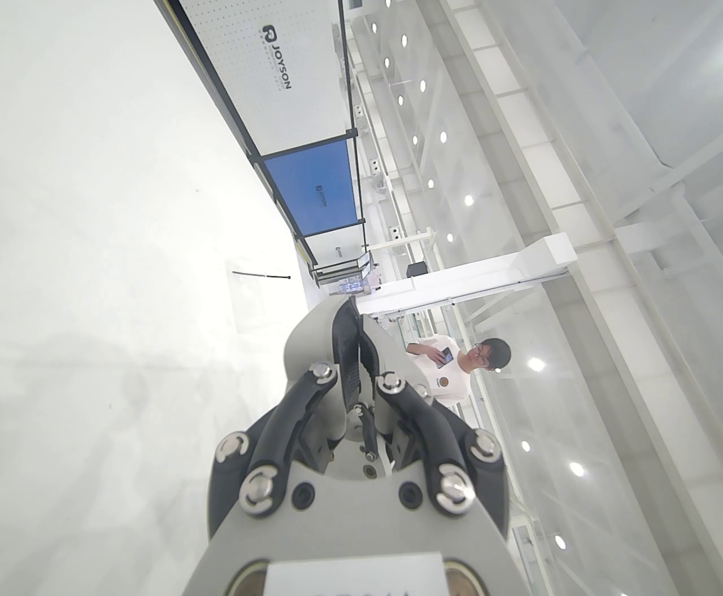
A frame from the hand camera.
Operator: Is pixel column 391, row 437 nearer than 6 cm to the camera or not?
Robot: no
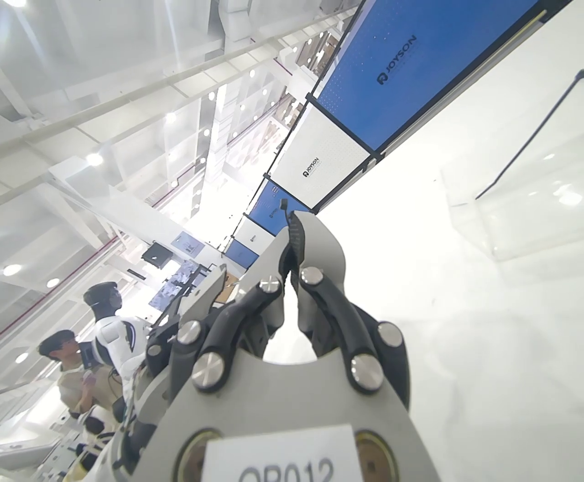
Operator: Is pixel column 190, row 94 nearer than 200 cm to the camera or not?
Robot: no
